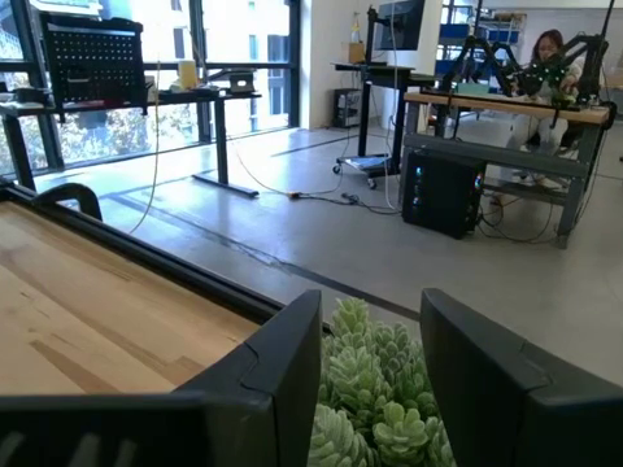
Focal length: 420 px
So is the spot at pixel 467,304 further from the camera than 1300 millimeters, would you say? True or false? true
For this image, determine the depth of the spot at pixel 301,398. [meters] about 0.076 meters
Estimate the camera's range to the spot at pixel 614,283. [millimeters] about 2207 millimeters
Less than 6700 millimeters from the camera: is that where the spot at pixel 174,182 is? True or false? true
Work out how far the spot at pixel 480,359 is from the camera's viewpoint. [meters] about 0.070 meters
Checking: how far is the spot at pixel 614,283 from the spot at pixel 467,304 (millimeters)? about 919 millimeters
